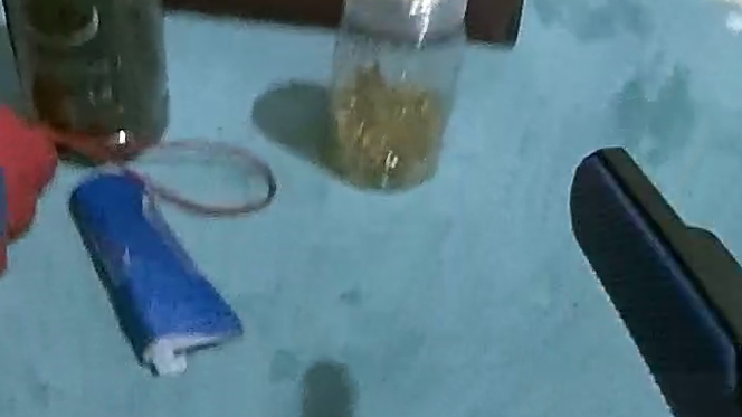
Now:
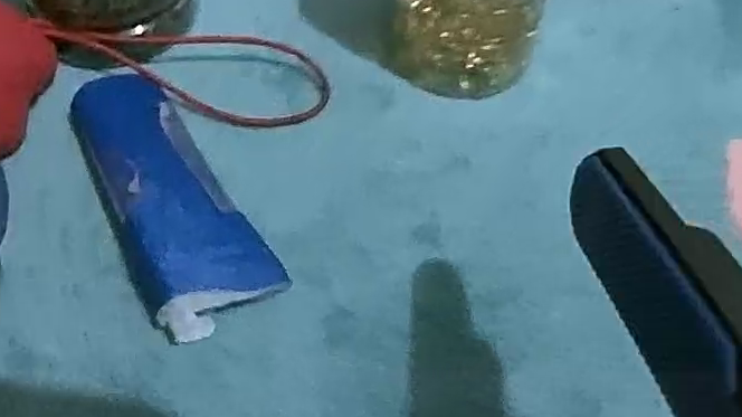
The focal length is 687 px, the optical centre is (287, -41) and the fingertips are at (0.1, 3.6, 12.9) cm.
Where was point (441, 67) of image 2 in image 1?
[365, 167]
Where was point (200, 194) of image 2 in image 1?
[175, 263]
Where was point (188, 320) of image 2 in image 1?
[167, 357]
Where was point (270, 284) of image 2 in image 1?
[229, 331]
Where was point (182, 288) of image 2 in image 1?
[163, 333]
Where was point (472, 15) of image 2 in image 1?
[390, 125]
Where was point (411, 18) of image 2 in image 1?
[342, 127]
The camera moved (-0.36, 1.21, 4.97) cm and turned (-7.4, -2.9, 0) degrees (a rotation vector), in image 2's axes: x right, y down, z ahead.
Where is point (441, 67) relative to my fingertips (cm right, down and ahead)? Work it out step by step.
Same point in image 1: (365, 167)
Lens distortion: small
Corrected for the turn = (365, 167) rotated by (7.4, 2.9, 0) degrees = (398, 74)
Disparity in x = 398 - 441 = -43 px
Pixels from centre = 398 - 287 = 111 px
Depth = (focal length * move right - pixels from centre * move ahead) / disparity = (687 * (-0.36) - 111 * 4.97) / (-43) = (-247.32 - 551.67) / (-43) = -798.99 / (-43) = 18.6 cm
Right of the camera ≈ 4.3 cm
Down from the camera ≈ 3.0 cm
Offset = (right, down, depth) - fingertips = (4.3, 3.0, 18.6) - (0.1, 3.6, 12.9) = (4.2, -0.6, 5.7) cm
Would closing now pinch that exact spot? no
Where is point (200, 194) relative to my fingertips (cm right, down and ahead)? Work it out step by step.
Same point in image 1: (175, 263)
Lens distortion: too large to triangulate
Depth ≈ 14.5 cm
Right of the camera ≈ -1.9 cm
Down from the camera ≈ 5.2 cm
Offset = (right, down, depth) - fingertips = (-1.9, 5.2, 14.5) - (0.1, 3.6, 12.9) = (-2.0, 1.6, 1.6) cm
Would closing now pinch that exact spot? no
